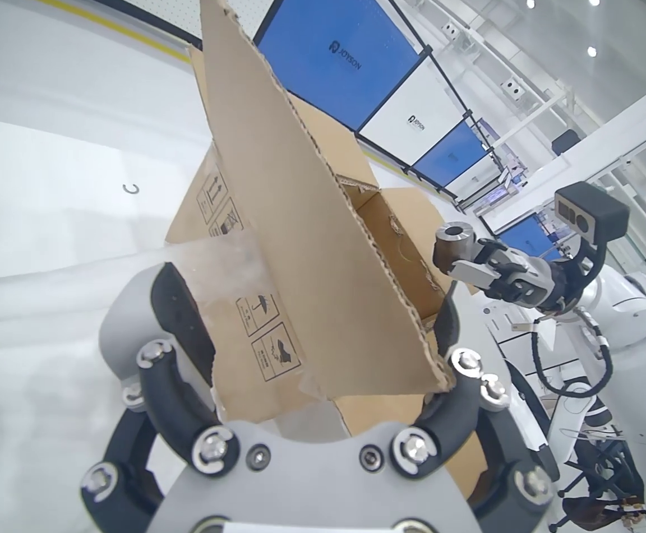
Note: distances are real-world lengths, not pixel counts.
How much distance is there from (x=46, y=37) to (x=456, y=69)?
240.88 inches

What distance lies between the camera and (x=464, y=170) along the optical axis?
445.7cm

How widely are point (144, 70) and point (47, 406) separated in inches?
74.48

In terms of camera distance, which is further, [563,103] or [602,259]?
[563,103]

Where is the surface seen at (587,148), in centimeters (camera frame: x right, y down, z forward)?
(432.2, -193.0, 414.3)

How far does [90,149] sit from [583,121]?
7.197 m

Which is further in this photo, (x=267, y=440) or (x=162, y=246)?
(x=162, y=246)

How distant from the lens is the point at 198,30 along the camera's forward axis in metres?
1.726

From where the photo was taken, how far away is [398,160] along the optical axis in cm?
369.9

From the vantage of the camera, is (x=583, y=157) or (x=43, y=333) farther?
(x=583, y=157)

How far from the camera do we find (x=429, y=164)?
4.018 m

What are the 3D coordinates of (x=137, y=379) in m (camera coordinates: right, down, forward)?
(-0.059, 0.036, 0.081)

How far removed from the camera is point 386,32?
7.080 ft

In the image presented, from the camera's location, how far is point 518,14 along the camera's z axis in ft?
14.855

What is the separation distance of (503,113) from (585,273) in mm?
6531

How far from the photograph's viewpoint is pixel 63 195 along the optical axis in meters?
0.273

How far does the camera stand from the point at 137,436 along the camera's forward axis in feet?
0.238

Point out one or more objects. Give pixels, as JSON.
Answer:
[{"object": "clear crumpled strip", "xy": [213, 253]}]
